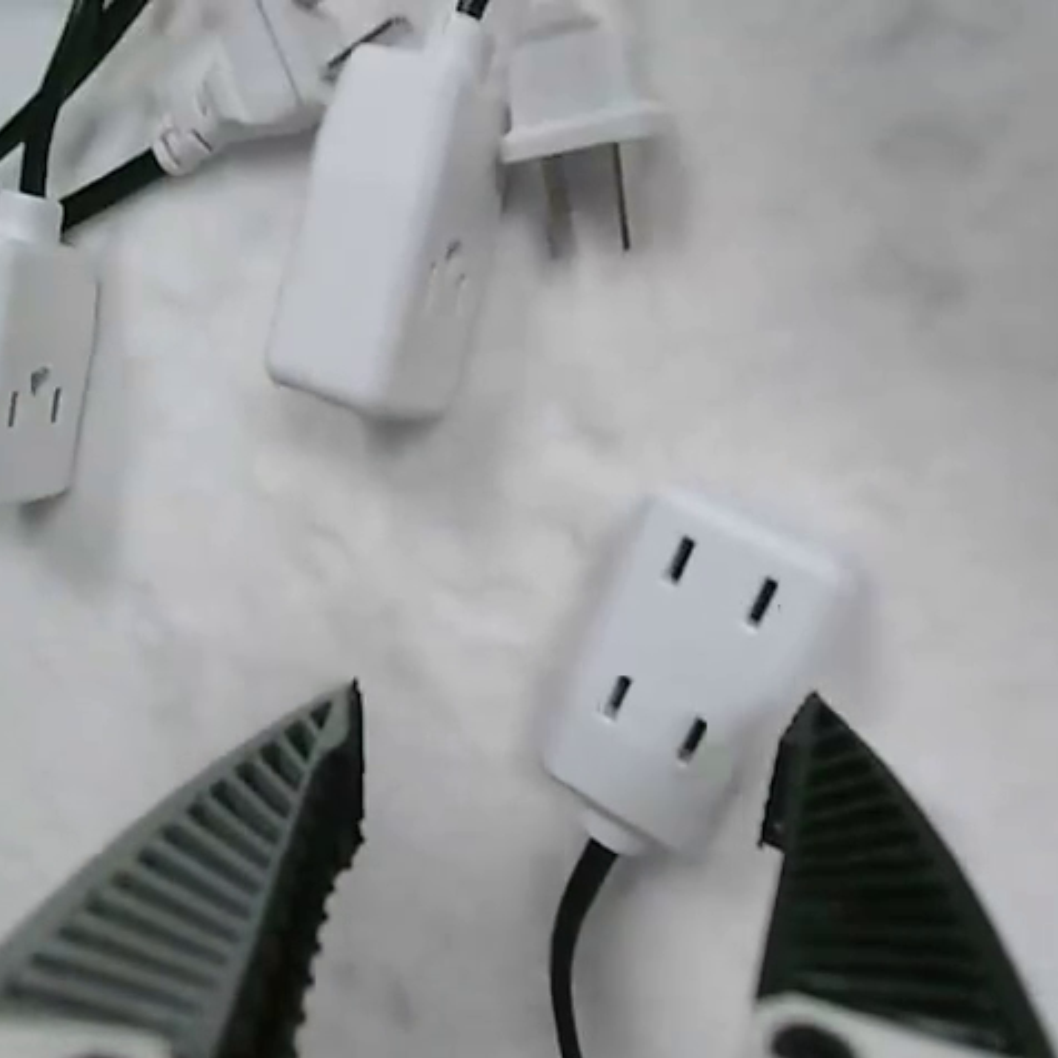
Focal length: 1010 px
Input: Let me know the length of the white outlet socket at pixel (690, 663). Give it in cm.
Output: Roughly 4.9cm at its longest.
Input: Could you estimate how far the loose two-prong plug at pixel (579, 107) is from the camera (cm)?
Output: Its depth is about 13.7cm.
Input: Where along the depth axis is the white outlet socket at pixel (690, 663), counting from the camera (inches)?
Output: It's about 5.7in away.
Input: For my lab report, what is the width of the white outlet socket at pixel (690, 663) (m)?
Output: 0.028m
